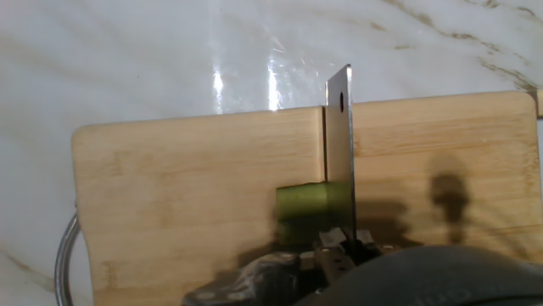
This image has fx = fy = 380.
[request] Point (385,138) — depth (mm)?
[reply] ~277 mm
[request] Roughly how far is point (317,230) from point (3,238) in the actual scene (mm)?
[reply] ~239 mm
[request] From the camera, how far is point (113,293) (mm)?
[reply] ~277 mm
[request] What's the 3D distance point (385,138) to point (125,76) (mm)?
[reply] ~201 mm
